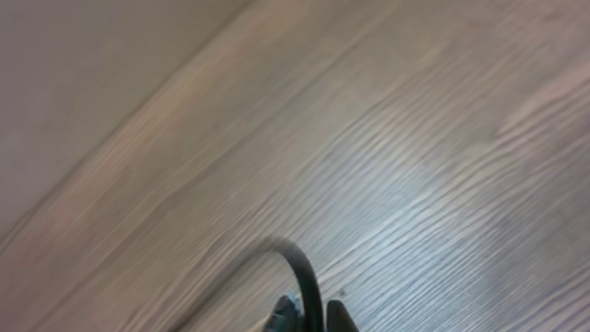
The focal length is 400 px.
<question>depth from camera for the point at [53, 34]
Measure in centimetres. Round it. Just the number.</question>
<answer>48</answer>
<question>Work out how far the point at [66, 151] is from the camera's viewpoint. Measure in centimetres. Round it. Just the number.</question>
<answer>63</answer>
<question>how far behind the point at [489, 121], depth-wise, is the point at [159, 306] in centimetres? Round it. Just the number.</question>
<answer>11</answer>
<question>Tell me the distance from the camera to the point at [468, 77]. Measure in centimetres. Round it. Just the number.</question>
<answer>46</answer>
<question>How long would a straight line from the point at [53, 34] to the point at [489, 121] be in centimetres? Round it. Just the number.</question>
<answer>52</answer>
